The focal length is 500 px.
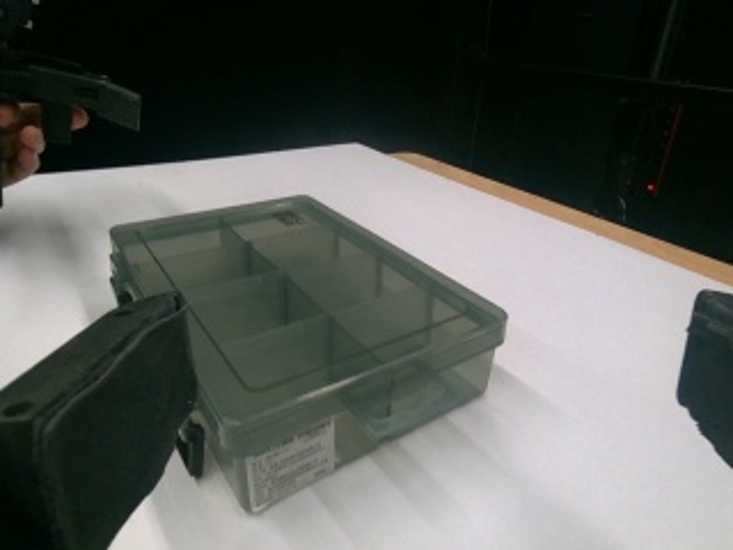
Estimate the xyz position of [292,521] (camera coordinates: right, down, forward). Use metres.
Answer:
(-0.027, 0.089, 0.180)

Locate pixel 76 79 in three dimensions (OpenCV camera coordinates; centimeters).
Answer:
(-20.2, -13.7, 35.5)

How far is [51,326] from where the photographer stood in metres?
0.284

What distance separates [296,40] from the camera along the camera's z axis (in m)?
0.866

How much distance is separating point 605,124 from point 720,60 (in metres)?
0.363

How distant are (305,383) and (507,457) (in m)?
0.097

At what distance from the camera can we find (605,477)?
202 millimetres

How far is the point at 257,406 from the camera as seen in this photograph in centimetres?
16.7

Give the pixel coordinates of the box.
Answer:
(303, 310)

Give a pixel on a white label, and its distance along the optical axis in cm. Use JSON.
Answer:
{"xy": [294, 450], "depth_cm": 18.0}

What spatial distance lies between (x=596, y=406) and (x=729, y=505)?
0.064 m

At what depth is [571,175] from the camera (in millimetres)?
1693

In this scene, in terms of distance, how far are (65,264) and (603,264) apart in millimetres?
397

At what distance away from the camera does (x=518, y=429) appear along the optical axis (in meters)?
0.225

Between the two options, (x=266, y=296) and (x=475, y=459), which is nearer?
(x=475, y=459)

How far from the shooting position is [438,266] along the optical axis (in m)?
0.369

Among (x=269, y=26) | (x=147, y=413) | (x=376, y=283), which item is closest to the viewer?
(x=147, y=413)

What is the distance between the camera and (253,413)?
0.163 metres

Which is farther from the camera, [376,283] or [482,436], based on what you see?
[376,283]
